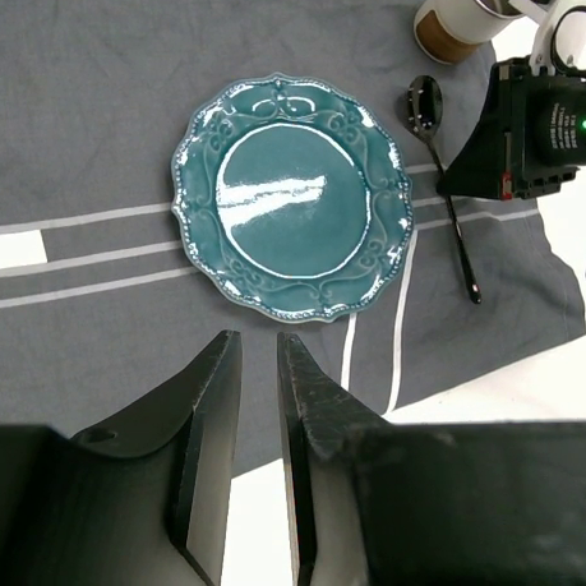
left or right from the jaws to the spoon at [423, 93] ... Right
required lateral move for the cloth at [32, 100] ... Left
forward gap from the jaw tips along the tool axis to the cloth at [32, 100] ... 25.0 centimetres
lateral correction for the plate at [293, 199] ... Right: 2.1 centimetres
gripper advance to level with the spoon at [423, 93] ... 33.7 centimetres
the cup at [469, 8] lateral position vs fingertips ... Right: 16.9 centimetres
